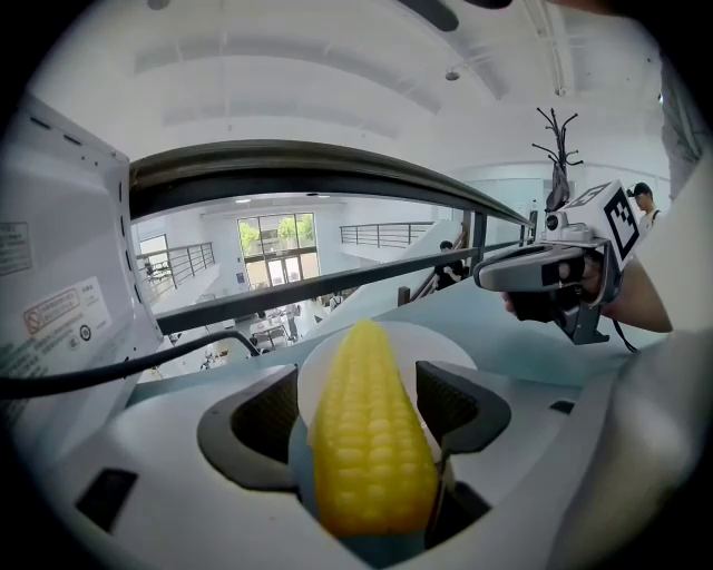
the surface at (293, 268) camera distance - 6.73 m.
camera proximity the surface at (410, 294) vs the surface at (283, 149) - The surface at (283, 149).
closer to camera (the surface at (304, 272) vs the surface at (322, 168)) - The surface at (322, 168).
